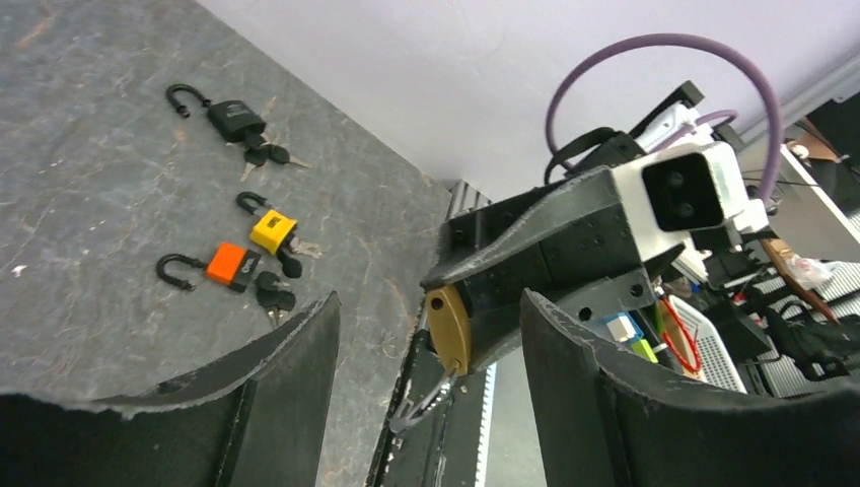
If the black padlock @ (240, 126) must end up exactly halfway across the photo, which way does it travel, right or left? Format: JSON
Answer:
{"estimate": "right"}
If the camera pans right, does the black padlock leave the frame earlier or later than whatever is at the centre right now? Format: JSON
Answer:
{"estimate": "earlier"}
